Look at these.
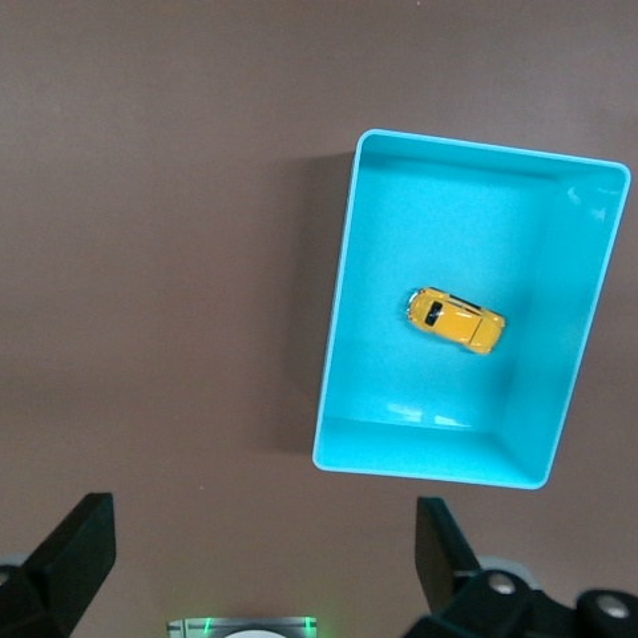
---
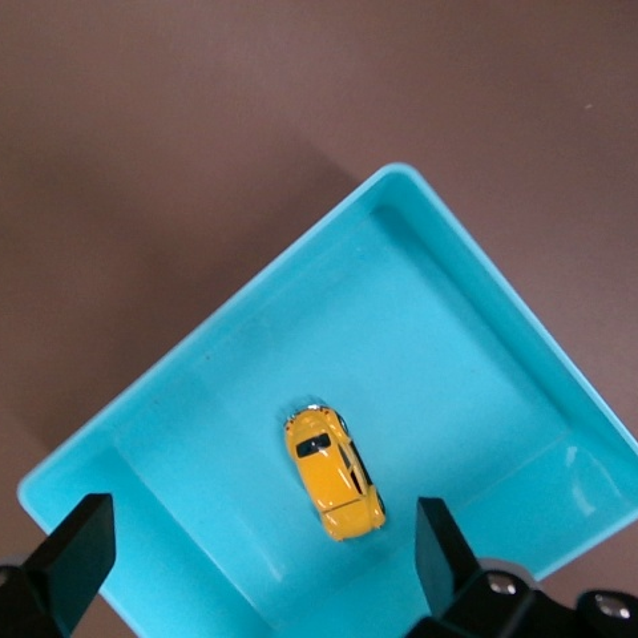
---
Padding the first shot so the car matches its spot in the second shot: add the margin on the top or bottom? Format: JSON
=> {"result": "top"}
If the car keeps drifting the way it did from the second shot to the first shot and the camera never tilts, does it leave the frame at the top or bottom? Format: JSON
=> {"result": "top"}
